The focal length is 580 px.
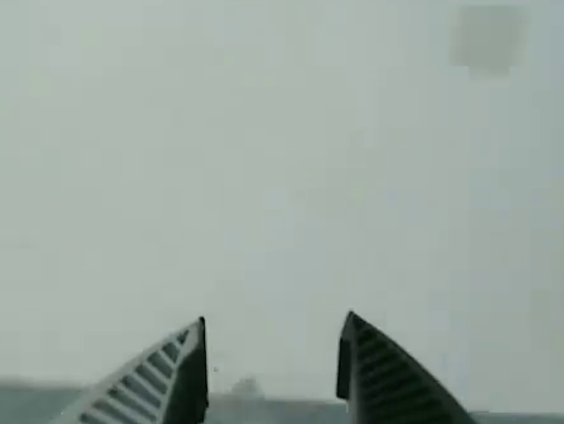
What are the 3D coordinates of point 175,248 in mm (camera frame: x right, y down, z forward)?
(-82, 28, 440)

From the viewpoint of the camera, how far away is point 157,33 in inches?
15.01

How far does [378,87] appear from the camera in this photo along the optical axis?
40.4 cm

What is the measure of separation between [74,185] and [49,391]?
5.77 inches

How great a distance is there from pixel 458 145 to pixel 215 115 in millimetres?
175

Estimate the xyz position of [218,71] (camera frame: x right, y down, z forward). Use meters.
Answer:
(-0.043, -0.095, 0.392)

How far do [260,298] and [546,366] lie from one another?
25.5 centimetres

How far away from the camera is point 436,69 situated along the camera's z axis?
404 mm

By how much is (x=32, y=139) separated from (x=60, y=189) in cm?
4.0

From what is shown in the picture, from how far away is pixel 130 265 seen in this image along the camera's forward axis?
443 millimetres

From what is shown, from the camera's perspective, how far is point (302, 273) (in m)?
0.455

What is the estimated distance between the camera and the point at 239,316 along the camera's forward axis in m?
0.467

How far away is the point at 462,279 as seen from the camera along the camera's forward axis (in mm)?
467

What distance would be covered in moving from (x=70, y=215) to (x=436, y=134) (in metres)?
0.273

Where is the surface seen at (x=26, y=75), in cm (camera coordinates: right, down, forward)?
(-17.2, -9.2, 38.5)

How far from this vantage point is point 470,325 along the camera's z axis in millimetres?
484

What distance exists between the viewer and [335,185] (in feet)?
1.404

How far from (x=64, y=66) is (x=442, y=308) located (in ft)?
1.116
